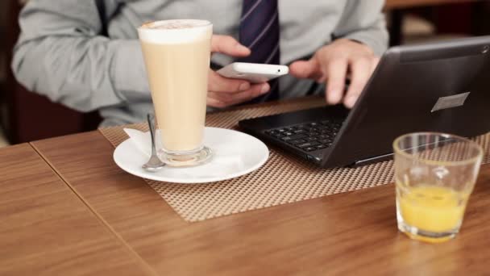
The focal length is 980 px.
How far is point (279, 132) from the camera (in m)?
1.144
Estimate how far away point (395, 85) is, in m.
0.984
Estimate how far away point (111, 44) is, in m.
1.406
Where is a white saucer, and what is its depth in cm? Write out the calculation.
Pixel: (217, 169)
Opposite edges: (118, 165), (268, 153)
Apparent size = sqrt((268 - 118)^2 + (165 - 153)^2) = 150 px
True size ≈ 16.4 cm
Distance = focal length * true size / apparent size = 980 * 16.4 / 150 = 107.1 cm
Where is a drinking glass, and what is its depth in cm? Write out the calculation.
Pixel: (178, 85)
Opposite edges: (173, 21), (184, 165)
Apparent size = sqrt((184 - 173)^2 + (165 - 21)^2) = 144 px
True size ≈ 15.5 cm
Distance = focal length * true size / apparent size = 980 * 15.5 / 144 = 105.5 cm
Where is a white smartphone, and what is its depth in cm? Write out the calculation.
Pixel: (253, 71)
Opposite edges: (217, 71), (288, 72)
Apparent size = sqrt((288 - 217)^2 + (72 - 71)^2) = 71 px
True size ≈ 8.3 cm
Distance = focal length * true size / apparent size = 980 * 8.3 / 71 = 114.6 cm
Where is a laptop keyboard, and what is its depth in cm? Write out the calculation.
Pixel: (308, 135)
Opposite edges: (265, 133), (338, 132)
Apparent size = sqrt((338 - 265)^2 + (133 - 132)^2) = 73 px
True size ≈ 8.4 cm
Distance = focal length * true size / apparent size = 980 * 8.4 / 73 = 112.8 cm
